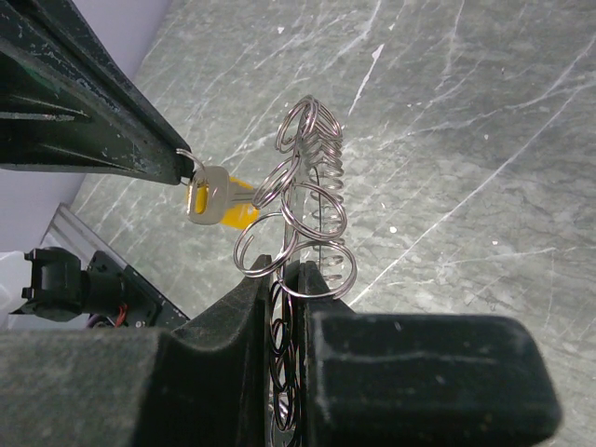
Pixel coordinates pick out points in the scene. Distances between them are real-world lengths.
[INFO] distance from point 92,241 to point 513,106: 27 in
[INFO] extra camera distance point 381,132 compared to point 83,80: 12 in
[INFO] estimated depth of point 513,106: 14 in
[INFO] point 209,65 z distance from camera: 24 in
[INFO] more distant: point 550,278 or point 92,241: Point 92,241
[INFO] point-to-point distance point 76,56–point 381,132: 14 in
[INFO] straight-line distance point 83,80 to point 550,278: 14 in
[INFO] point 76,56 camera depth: 5 in
